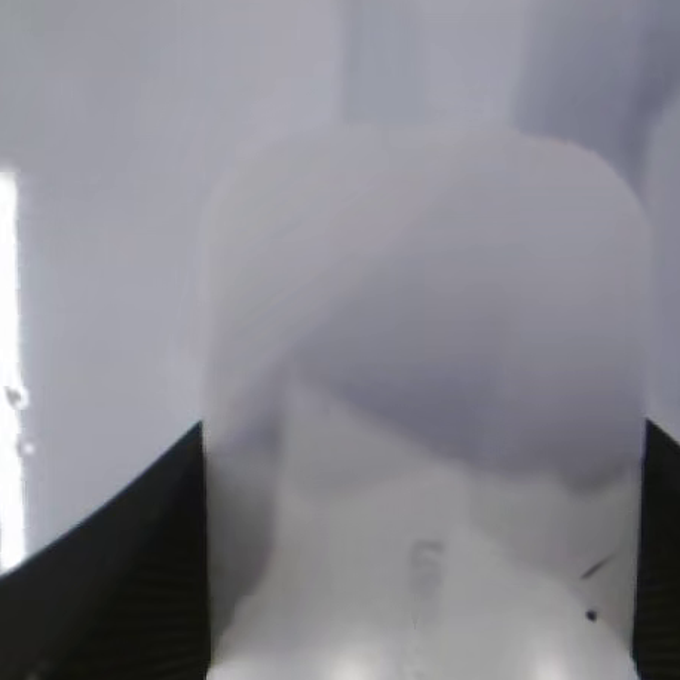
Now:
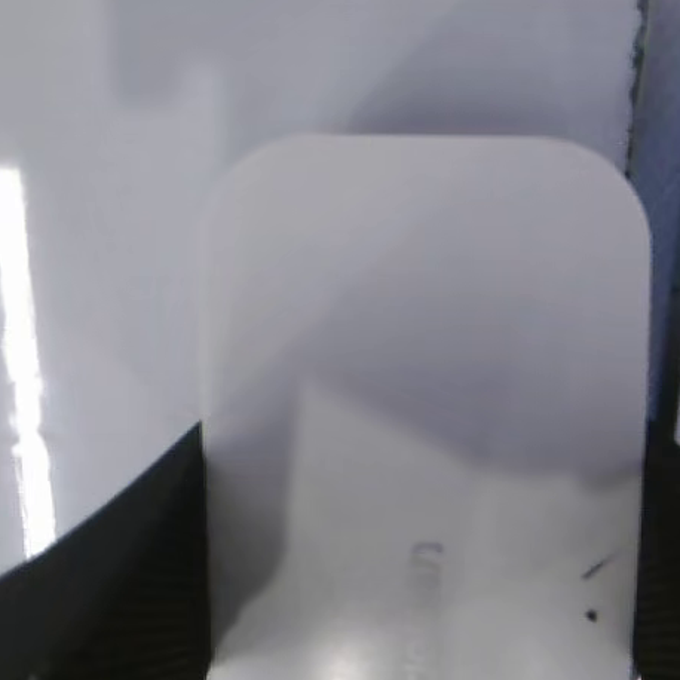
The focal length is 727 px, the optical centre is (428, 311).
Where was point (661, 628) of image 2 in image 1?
on the gripper
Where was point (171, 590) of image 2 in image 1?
on the gripper
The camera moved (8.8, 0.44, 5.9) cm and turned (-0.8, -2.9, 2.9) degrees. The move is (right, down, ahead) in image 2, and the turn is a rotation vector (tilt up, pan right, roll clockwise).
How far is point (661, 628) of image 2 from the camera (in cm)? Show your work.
Match in image 1: it moves with the camera, so can't triangulate
Depth: about 9.4 cm
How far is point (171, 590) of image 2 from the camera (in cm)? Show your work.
Match in image 1: it moves with the camera, so can't triangulate
Depth: about 8.8 cm
